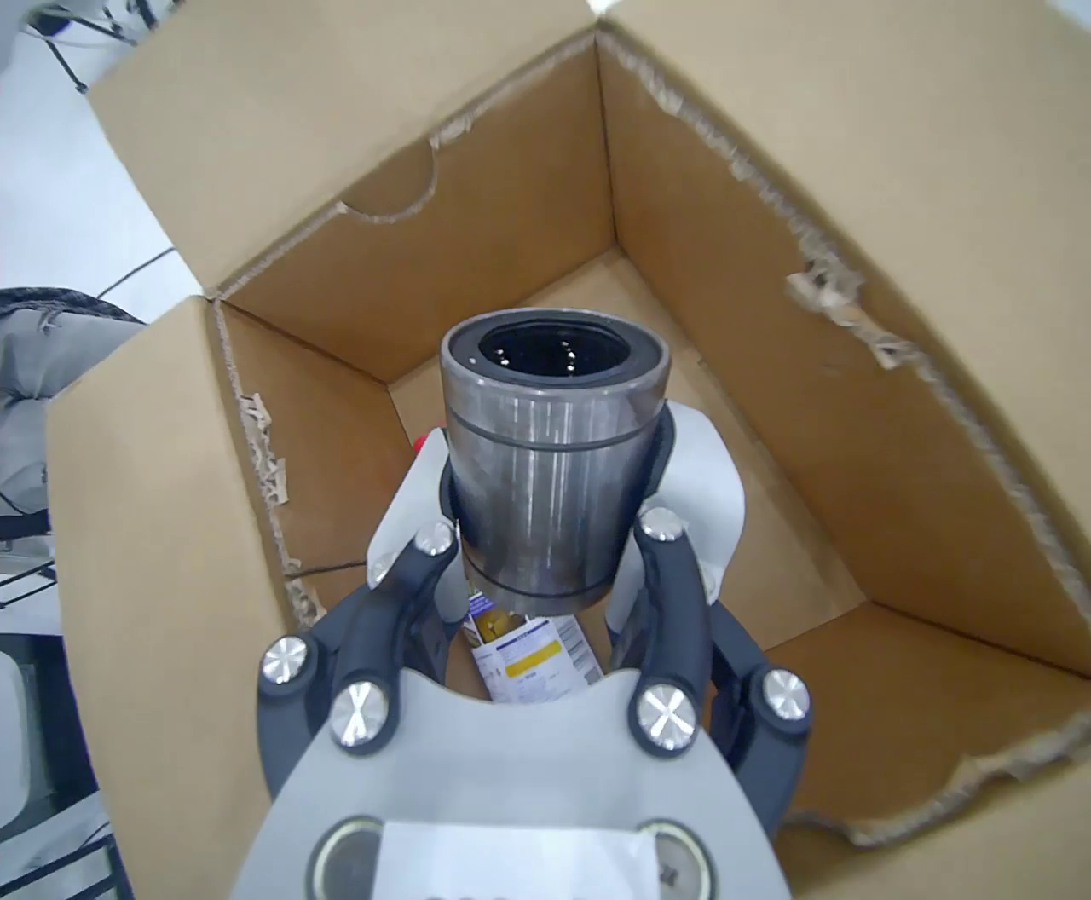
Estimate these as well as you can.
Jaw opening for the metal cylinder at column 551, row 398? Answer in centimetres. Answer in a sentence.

The true width of the metal cylinder at column 551, row 398 is 4.7 cm.

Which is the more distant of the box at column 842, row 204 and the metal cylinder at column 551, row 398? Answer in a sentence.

Depth comparison of the box at column 842, row 204 and the metal cylinder at column 551, row 398: the farther is the box.

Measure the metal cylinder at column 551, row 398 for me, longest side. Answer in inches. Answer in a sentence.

The span of the metal cylinder at column 551, row 398 along its longest direction is 3.2 in.

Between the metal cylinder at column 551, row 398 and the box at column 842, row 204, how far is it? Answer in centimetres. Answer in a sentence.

Going straight from the box at column 842, row 204 to the metal cylinder at column 551, row 398 covers 12.5 cm.

